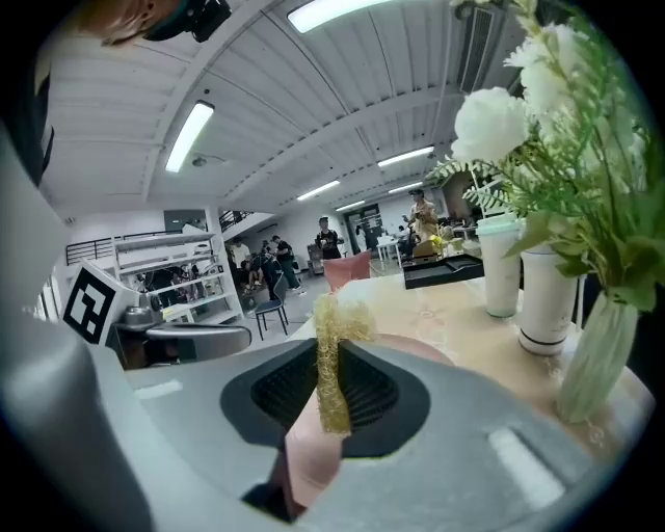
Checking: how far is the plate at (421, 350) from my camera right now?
19.9 centimeters.

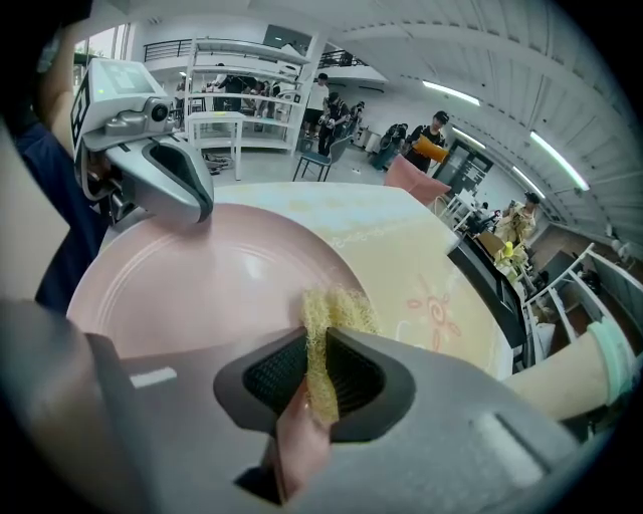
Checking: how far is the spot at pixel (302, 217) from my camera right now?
22.5 centimeters.

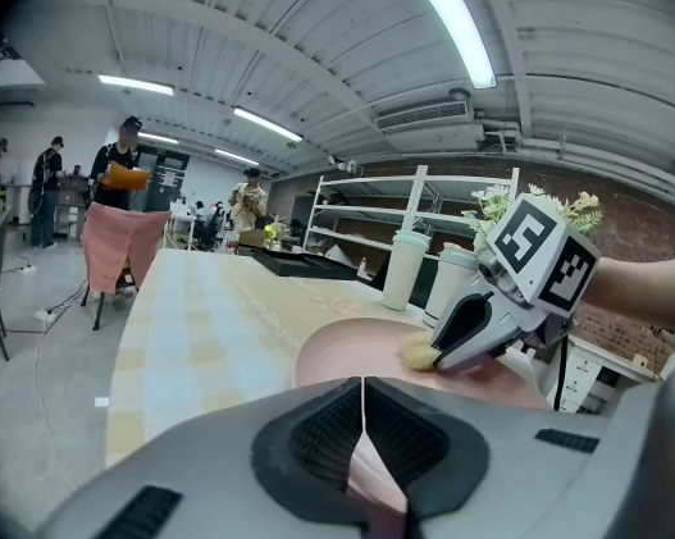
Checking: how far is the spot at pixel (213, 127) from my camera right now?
375.8 centimeters.

